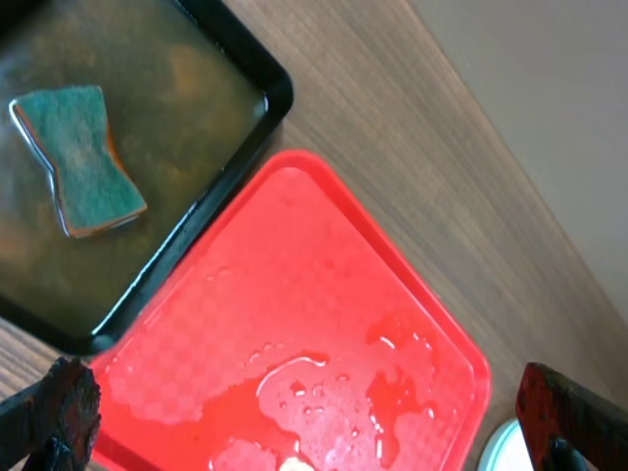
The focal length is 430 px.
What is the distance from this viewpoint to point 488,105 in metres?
0.557

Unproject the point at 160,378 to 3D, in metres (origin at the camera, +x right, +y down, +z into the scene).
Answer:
(-0.118, 0.109, 0.321)

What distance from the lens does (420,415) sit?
1.550ft

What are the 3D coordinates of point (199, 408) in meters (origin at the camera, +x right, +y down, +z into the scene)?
(-0.092, 0.139, 0.336)

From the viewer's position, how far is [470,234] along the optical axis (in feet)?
1.768

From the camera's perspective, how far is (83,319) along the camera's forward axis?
292mm

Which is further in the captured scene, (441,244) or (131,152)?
(441,244)

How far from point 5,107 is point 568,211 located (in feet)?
2.244

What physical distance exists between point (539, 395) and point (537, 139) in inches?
21.94

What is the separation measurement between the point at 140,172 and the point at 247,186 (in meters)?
0.086

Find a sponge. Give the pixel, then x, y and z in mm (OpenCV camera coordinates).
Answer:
[81, 160], at (-152, -49, 274)

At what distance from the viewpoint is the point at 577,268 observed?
2.233ft

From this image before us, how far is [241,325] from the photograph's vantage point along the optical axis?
360mm

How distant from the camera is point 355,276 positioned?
43.0 cm

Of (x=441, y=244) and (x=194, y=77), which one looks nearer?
(x=194, y=77)

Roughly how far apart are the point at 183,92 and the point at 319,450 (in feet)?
1.122

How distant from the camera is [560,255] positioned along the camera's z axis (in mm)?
656

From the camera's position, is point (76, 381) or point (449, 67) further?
point (449, 67)
